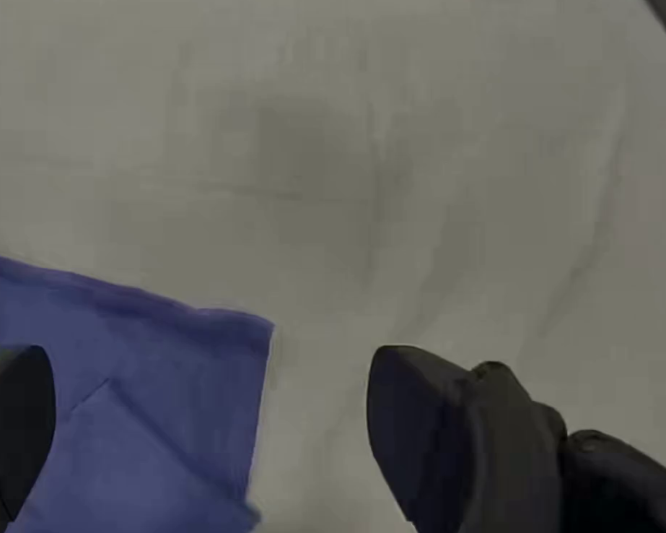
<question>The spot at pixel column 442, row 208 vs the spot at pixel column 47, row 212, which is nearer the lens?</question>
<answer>The spot at pixel column 47, row 212.</answer>
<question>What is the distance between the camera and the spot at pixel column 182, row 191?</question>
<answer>7.7 inches.</answer>
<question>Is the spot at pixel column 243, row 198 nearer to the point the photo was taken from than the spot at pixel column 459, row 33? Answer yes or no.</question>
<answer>Yes.</answer>
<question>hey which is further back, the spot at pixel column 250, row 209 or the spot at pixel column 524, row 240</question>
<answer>The spot at pixel column 524, row 240.</answer>
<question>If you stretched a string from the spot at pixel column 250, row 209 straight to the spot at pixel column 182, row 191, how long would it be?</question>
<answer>1.4 inches.</answer>
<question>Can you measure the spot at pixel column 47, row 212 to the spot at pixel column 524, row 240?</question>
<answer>10.7 inches.</answer>
